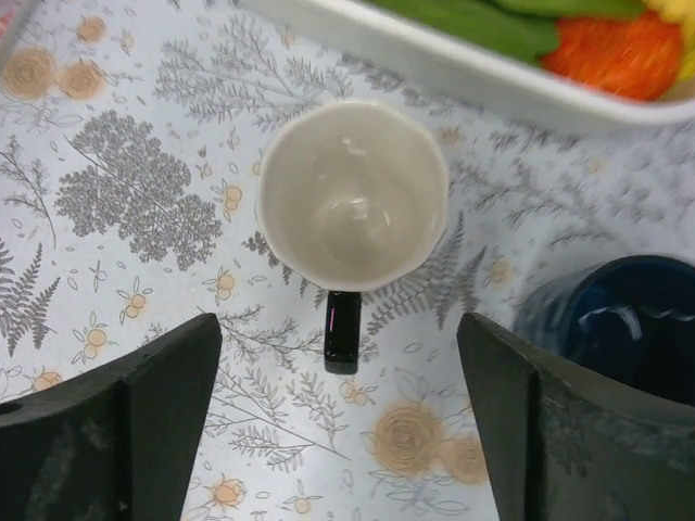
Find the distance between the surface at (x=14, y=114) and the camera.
33cm.
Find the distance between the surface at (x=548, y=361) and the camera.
10cm.
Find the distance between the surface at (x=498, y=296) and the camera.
30cm.
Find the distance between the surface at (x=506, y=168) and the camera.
31cm.
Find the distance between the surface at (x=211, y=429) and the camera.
30cm.
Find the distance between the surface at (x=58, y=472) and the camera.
7cm.
